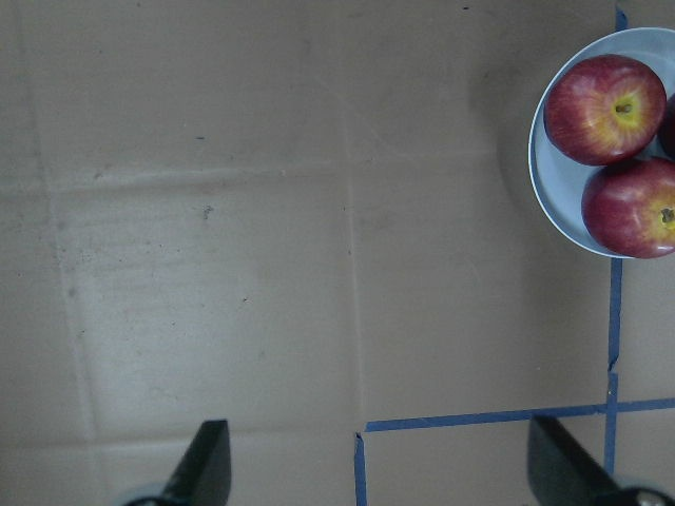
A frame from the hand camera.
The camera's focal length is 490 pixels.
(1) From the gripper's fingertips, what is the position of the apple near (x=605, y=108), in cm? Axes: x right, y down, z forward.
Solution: 17.3, -16.0, 17.8
